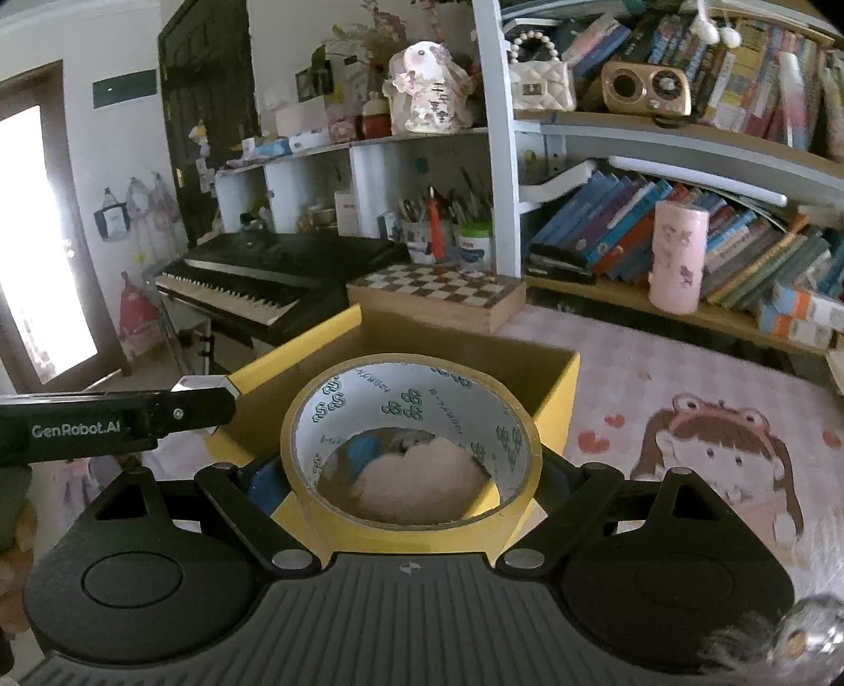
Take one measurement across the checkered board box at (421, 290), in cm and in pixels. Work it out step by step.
True size ≈ 29.2 cm
Edge pixels: (359, 278), (519, 309)
Size in pixels = sqrt((519 - 359)^2 + (309 - 278)^2) = 163 px
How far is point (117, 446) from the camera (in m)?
0.105
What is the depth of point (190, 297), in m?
0.920
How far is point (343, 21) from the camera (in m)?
0.888
